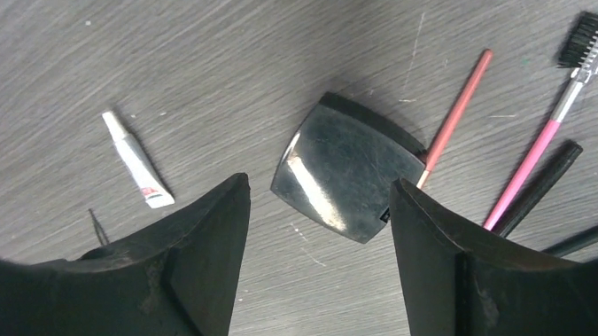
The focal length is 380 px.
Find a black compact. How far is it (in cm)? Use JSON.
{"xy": [353, 152], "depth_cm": 19.1}
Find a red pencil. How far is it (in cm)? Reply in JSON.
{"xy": [459, 107], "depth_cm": 18.7}
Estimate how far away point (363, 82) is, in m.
0.195
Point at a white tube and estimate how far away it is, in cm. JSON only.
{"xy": [159, 198], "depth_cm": 25.3}
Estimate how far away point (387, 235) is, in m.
0.231
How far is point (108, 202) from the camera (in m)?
0.271
